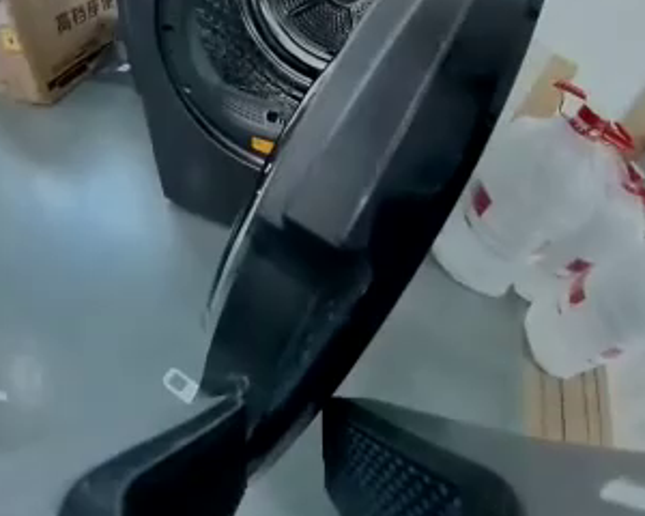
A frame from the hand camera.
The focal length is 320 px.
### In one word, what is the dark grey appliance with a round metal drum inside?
Washer

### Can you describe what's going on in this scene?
A black gripper reaches in from the bottom of the view, close to a large dark panel that looks like the open door of a front-loading laundry machine. The floor is smooth and grey. Packaging and some white items with red tops stand around the edges.

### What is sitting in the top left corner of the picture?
A cardboard box

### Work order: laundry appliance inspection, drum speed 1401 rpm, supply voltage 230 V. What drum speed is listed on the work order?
The listed drum speed is 1401 rpm.

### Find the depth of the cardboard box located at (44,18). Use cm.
69.7

